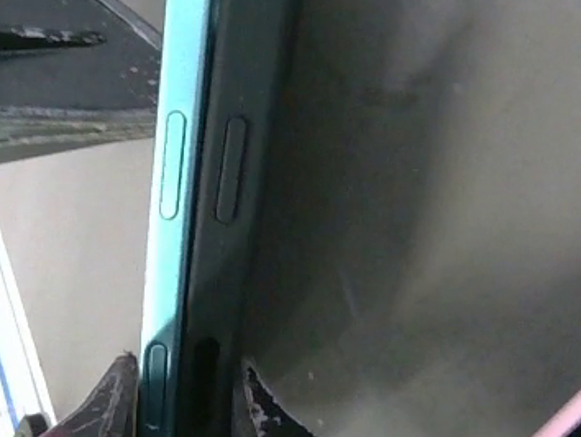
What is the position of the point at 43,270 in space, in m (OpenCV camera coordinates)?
(-0.129, 0.027, 0.322)

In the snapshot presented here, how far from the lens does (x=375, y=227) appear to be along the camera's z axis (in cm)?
14.6

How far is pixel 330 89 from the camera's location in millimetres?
155

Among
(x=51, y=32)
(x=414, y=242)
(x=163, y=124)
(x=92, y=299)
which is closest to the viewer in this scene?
(x=163, y=124)

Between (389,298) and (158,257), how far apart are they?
0.181ft

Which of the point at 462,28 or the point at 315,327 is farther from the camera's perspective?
the point at 315,327

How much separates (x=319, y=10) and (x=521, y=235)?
2.83 inches

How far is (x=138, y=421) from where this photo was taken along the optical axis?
0.097 m

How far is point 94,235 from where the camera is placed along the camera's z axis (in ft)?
0.880

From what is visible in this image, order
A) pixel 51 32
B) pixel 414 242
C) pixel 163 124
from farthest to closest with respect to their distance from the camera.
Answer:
pixel 51 32 → pixel 414 242 → pixel 163 124

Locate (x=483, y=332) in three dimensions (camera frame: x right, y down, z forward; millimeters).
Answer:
(36, 22, 126)

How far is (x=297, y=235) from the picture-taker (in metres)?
0.166

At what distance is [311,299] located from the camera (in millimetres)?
163

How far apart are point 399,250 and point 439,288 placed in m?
0.012

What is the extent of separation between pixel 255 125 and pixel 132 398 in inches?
2.01

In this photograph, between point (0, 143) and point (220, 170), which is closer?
point (220, 170)

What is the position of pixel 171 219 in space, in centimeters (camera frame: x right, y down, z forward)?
(-2.1, 0.0, 11.1)

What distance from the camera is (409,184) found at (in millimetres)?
139

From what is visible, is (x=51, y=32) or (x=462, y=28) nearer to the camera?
(x=462, y=28)

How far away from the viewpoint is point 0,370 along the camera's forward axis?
38.5 centimetres

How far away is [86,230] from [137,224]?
5.1cm

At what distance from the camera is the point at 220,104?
0.353ft

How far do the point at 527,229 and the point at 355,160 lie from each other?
0.143 feet
